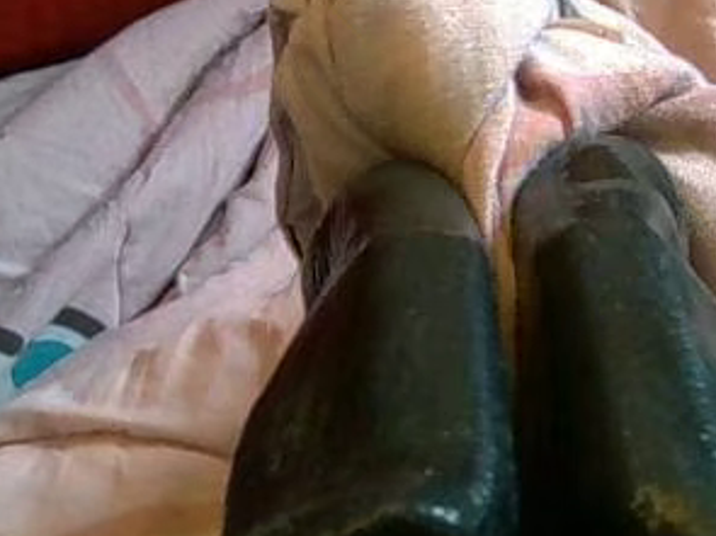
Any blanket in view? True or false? true
